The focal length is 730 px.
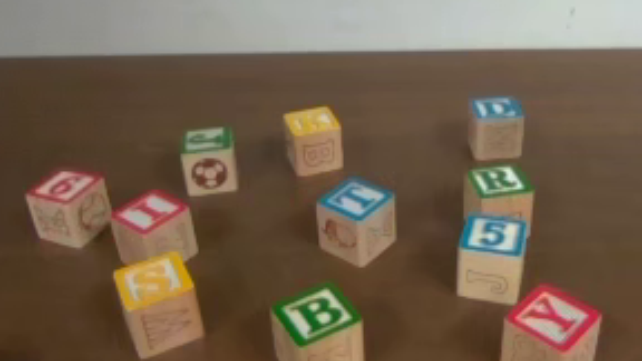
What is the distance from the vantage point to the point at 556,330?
29.0 cm

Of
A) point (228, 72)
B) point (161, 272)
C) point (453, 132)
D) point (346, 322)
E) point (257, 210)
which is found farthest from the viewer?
point (228, 72)

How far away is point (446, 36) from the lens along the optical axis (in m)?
0.603

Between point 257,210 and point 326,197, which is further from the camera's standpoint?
point 257,210

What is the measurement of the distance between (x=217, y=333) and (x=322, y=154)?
0.144 m

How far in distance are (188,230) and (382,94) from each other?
215mm

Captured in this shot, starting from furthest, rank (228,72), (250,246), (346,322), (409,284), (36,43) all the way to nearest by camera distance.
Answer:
(36,43)
(228,72)
(250,246)
(409,284)
(346,322)

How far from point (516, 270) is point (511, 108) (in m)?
0.149

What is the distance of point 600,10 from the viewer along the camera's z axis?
1.886 ft

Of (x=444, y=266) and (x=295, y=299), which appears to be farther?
(x=444, y=266)

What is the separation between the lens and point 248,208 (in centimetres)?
43.1

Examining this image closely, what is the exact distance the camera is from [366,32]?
60.8 centimetres

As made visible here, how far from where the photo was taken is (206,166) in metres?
0.436

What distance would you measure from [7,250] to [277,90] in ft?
0.750

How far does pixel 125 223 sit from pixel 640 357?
0.253m

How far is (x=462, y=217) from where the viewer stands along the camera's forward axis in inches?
16.12

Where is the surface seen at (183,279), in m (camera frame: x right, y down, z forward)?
(-0.060, 0.044, 0.332)

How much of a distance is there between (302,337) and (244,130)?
23.8cm

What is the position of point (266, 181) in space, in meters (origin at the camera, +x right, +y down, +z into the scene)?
(-0.032, 0.000, 0.454)

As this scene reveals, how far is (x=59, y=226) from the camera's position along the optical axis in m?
0.407

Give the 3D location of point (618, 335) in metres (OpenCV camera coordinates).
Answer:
(0.137, 0.072, 0.324)

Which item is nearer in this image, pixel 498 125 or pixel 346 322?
pixel 346 322

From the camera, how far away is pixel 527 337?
0.292 m
